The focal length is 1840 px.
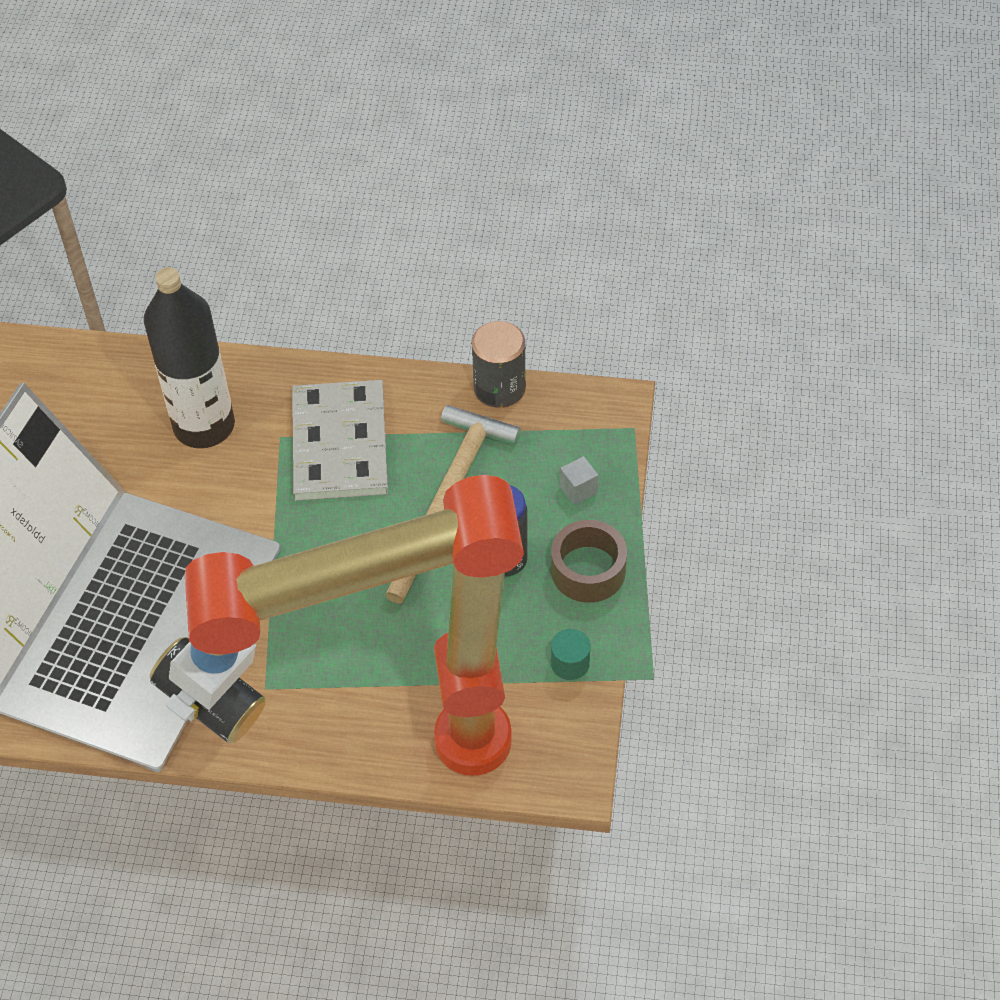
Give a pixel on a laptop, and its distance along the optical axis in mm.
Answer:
(92, 590), 2422 mm

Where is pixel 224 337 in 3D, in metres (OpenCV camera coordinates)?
(-0.533, -0.314, 3.561)

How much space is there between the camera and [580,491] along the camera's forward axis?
248.4cm

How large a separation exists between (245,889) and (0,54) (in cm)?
205.7

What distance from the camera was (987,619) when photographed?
125.09 inches

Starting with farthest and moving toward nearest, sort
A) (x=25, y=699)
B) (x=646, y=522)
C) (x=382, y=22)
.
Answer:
1. (x=382, y=22)
2. (x=646, y=522)
3. (x=25, y=699)

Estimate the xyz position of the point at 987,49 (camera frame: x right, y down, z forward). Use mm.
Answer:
(1056, -976, 3984)

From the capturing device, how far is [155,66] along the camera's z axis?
3995 mm

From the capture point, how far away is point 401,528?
6.194ft

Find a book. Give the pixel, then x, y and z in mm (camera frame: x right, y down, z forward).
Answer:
(339, 440), at (-222, -82, 2549)

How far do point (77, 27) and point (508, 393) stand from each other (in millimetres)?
1987

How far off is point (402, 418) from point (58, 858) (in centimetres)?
96.6

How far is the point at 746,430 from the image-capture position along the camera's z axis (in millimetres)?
3415

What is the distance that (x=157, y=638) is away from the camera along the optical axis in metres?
2.381

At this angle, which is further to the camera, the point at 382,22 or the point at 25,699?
the point at 382,22

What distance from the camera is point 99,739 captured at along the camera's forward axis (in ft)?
7.544

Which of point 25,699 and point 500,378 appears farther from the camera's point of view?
point 500,378

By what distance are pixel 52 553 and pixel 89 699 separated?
0.687 feet

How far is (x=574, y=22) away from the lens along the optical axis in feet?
13.299
